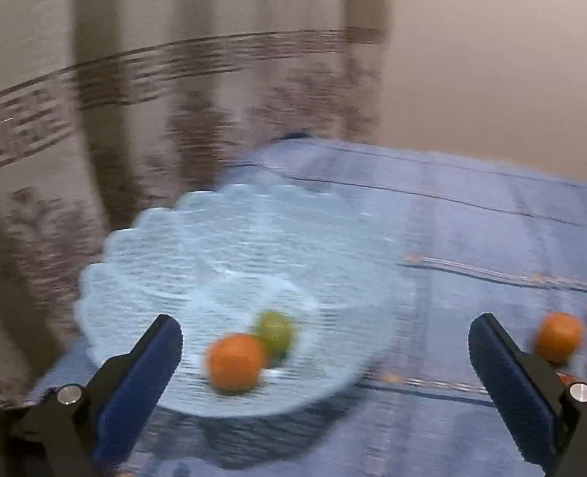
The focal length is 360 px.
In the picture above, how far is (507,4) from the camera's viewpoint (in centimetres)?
77.7

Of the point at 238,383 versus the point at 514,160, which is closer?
the point at 238,383

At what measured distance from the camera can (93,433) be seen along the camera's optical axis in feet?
0.199

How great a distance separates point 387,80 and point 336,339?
105.0 centimetres

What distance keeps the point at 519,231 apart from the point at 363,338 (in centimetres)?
25.5

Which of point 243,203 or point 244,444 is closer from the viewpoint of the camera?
point 244,444

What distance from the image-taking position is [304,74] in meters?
0.648

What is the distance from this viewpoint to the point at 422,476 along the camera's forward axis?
0.160 m

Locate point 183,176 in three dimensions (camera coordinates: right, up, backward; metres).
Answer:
(-0.157, 0.085, -0.488)

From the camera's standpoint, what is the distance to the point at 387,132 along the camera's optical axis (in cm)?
115.2

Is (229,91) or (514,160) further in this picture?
(514,160)

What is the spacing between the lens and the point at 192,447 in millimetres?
180

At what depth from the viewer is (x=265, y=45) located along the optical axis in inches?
21.90

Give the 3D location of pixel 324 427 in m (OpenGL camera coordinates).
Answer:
(0.016, -0.113, -0.193)

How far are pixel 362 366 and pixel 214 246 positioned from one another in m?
0.184

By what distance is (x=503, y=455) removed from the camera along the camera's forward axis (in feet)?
0.528

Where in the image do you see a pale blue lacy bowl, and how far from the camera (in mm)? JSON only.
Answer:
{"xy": [187, 245], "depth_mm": 305}

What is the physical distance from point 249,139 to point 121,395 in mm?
475

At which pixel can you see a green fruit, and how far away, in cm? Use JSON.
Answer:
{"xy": [277, 330], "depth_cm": 22.3}
